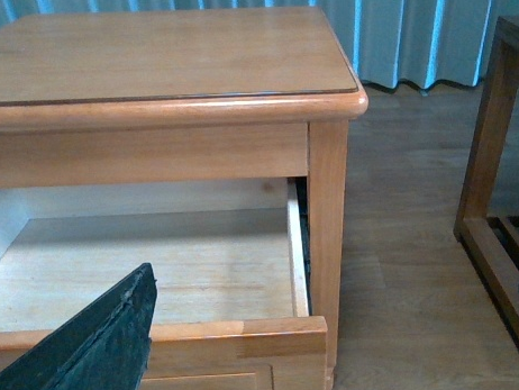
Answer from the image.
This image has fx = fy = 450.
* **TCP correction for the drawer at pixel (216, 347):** 6 cm to the left; 18 cm down.
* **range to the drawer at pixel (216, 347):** 30 cm.
